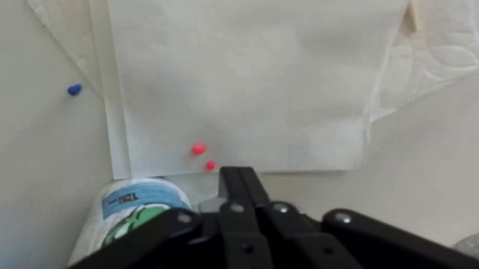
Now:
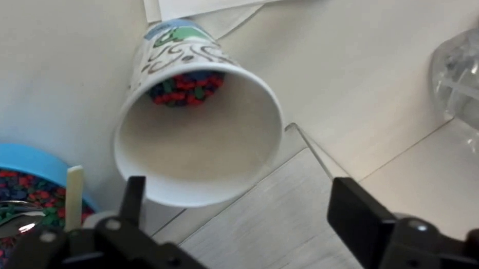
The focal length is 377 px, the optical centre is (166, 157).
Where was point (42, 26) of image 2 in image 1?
out of view
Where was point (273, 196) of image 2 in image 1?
out of view
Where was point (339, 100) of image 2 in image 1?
out of view
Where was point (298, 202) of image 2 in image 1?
out of view
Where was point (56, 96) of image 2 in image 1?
out of view
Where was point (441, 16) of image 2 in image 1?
[470, 210]
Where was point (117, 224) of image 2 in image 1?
on the gripper
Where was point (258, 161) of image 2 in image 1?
out of view
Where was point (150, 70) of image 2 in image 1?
out of view
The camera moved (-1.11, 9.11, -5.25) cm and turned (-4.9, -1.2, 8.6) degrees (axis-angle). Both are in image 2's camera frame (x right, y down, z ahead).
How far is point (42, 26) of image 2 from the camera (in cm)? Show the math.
Match in image 1: out of view, so can't triangulate
Depth ≈ 25.7 cm
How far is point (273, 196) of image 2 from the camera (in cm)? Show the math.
Match in image 1: out of view, so can't triangulate
Depth ≈ 36.9 cm
